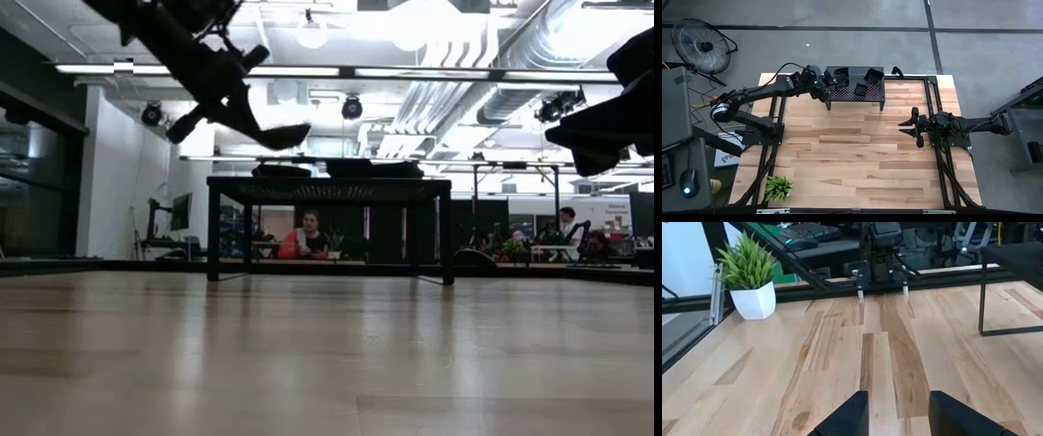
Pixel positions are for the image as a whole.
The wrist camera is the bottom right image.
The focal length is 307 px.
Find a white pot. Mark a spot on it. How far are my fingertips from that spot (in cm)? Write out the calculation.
Where the fingertips would meet: pixel (906, 406), depth ≈ 10.9 cm
White pot: pixel (752, 301), depth ≈ 61.8 cm
Ahead = object depth − fingertip depth = 61.8 − 10.9 = 50.9 cm
Right of the fingertips ≈ -26.2 cm
Down from the fingertips ≈ -12.6 cm
Total distance = √(ahead² + right² + down²) = √(50.9² + (-26.2)² + (-12.6)²) = 58.6 cm
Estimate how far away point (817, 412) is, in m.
0.36
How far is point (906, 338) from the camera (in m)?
0.51
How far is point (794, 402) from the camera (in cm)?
38.2
